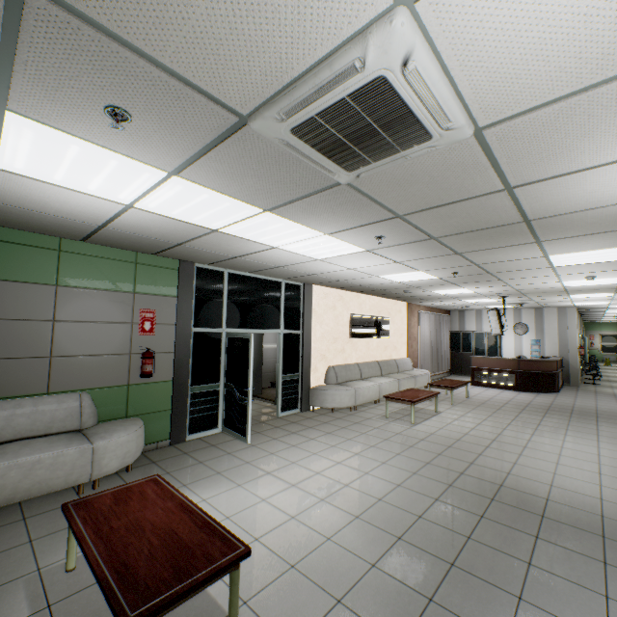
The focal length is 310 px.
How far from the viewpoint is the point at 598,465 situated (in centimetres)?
494

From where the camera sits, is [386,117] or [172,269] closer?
[386,117]

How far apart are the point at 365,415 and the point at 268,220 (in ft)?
18.9

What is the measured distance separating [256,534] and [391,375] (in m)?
7.88

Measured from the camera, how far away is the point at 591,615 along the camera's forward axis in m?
2.27

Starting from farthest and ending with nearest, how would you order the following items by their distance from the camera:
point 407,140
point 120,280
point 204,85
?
1. point 120,280
2. point 407,140
3. point 204,85

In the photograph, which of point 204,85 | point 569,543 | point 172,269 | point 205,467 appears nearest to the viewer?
point 204,85

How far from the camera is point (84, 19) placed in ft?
4.19

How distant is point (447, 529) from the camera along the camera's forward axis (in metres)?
3.22

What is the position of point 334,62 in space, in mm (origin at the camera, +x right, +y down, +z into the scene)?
(117, -1131, 1416)

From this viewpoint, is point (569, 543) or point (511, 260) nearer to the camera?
point (569, 543)

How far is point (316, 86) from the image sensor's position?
153 centimetres

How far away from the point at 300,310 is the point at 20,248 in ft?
17.7

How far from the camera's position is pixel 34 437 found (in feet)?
12.8

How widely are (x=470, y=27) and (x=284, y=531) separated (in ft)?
13.1

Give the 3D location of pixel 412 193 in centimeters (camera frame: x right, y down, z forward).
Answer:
(93, -103, 277)

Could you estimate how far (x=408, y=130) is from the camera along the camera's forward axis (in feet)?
6.00

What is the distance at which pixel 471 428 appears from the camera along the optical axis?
6.73m

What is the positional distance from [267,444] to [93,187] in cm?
462

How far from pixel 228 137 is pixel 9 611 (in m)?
3.66

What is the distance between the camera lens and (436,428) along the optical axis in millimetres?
6676

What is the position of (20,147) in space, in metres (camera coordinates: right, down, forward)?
(-2.04, -1.14, 2.19)

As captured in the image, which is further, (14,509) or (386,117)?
(14,509)
